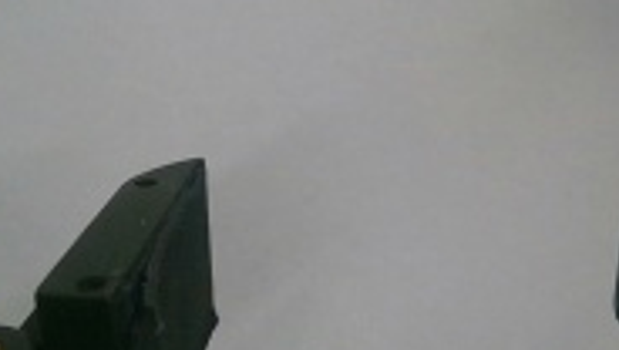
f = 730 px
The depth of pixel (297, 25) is 21.2 cm.
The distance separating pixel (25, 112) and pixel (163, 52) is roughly 3.9 cm.
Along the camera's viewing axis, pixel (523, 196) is 21.0 cm out.
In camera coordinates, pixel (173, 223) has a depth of 8.5 cm.
